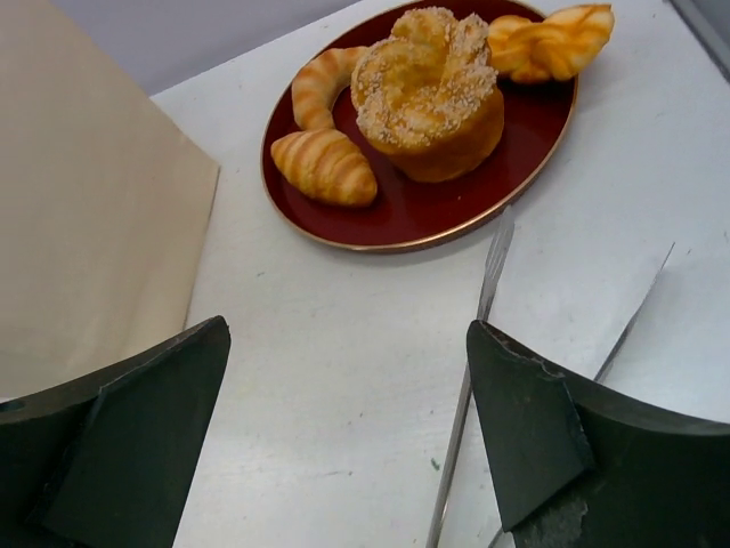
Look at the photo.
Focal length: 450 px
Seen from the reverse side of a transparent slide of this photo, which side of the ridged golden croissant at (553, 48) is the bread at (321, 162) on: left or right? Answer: right
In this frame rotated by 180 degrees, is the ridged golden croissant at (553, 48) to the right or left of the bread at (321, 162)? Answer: left
